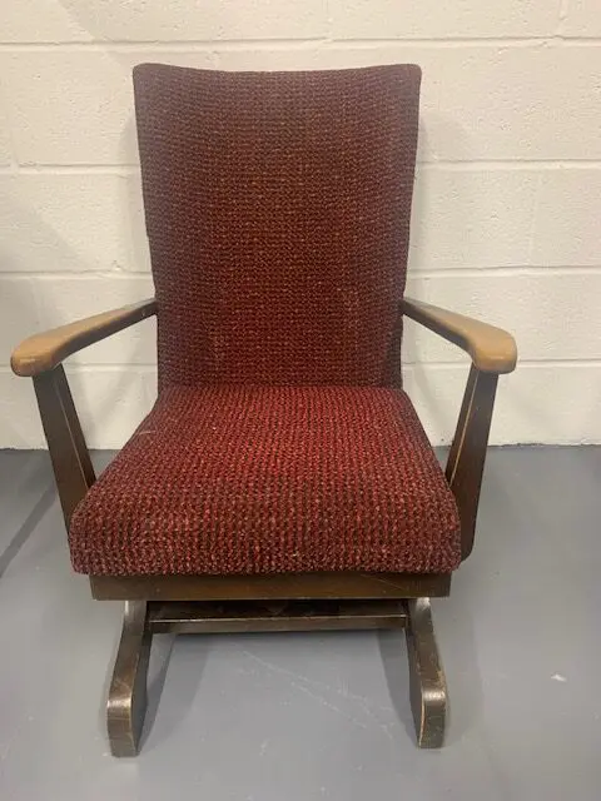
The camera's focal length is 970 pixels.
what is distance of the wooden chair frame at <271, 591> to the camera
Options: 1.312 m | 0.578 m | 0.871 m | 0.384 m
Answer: 1.312 m
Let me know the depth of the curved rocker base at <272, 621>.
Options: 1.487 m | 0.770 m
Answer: 1.487 m
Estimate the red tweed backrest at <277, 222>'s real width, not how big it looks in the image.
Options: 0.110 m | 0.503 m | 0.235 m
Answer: 0.503 m
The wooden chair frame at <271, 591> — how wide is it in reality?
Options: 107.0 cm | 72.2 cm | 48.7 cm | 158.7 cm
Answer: 72.2 cm
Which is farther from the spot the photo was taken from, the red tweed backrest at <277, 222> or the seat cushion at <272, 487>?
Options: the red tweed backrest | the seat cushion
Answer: the red tweed backrest
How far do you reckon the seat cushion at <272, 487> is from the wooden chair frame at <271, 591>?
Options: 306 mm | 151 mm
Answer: 151 mm
